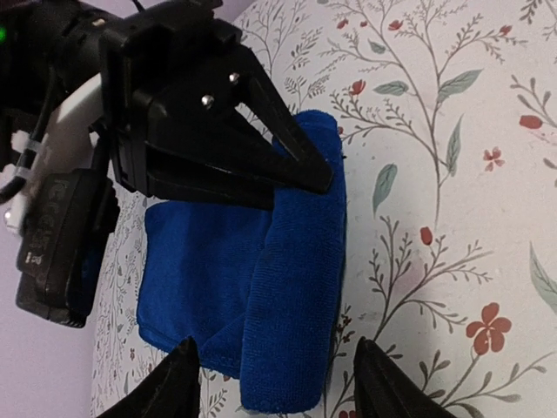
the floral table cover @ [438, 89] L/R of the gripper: right
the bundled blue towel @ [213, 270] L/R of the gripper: left
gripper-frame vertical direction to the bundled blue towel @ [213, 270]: down
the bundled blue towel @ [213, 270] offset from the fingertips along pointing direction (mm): 106
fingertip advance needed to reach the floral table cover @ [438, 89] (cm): 8
